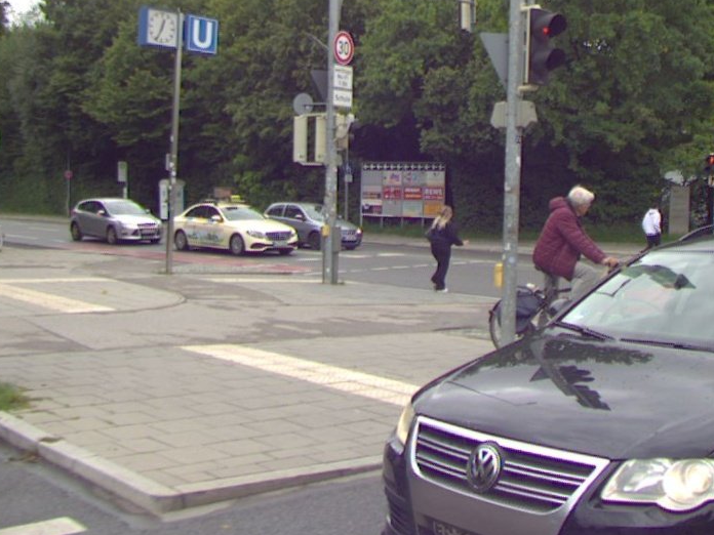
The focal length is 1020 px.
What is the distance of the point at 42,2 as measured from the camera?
207ft

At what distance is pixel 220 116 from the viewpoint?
174 ft

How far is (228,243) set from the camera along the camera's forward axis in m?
28.9

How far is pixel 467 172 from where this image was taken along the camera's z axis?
39.9 metres

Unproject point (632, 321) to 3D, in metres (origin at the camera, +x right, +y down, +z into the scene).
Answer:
(1.34, 0.25, 4.99)

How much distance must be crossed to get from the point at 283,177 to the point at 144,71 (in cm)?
1002

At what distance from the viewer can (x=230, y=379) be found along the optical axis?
8.51 metres

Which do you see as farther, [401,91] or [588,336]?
[401,91]

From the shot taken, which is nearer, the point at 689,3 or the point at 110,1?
the point at 689,3

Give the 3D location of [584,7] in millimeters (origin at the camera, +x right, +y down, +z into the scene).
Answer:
(8106, -8942, 36017)

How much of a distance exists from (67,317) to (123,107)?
4462cm

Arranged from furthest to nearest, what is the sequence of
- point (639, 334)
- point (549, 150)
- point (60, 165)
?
point (60, 165)
point (549, 150)
point (639, 334)

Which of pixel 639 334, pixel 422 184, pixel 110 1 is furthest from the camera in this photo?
pixel 110 1

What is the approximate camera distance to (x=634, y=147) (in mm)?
36334

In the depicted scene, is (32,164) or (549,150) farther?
(32,164)

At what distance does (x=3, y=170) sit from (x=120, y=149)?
48.8ft

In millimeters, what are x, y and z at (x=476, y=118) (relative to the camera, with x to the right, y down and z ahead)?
(4211, -5114, 35904)

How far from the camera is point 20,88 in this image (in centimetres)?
6125

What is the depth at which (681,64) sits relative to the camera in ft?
118

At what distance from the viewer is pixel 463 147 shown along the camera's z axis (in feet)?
122

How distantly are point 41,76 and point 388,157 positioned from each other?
23862 mm

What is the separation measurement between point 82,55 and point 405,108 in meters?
26.2

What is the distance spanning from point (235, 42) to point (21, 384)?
42.3m
